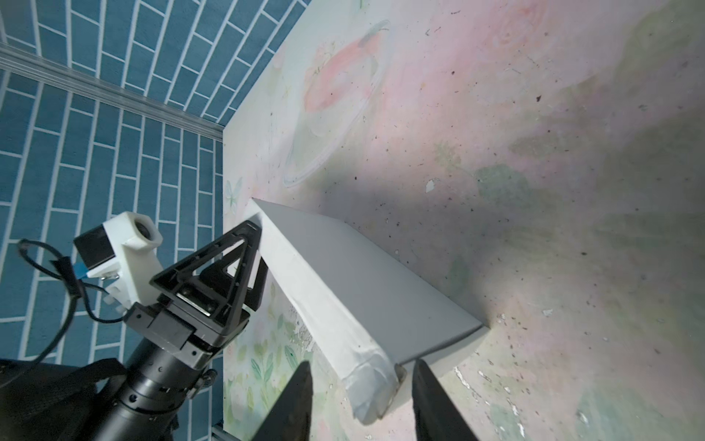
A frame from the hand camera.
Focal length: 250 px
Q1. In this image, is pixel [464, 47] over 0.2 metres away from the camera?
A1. Yes

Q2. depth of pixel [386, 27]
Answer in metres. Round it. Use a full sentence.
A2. Along the camera's viewing axis, pixel [386, 27] is 0.32 metres out.

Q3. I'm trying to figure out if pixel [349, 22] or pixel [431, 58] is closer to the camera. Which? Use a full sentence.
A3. Comparing pixel [349, 22] with pixel [431, 58], the nearer to the camera is pixel [431, 58].

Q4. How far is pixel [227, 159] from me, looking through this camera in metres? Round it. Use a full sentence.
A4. The depth of pixel [227, 159] is 0.67 metres.

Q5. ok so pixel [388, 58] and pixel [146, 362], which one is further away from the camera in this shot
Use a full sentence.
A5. Of the pair pixel [388, 58] and pixel [146, 362], the one farther out is pixel [388, 58].

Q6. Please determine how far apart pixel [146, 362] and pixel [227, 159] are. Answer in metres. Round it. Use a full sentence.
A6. A string stretched from pixel [146, 362] to pixel [227, 159] would measure 0.59 metres.

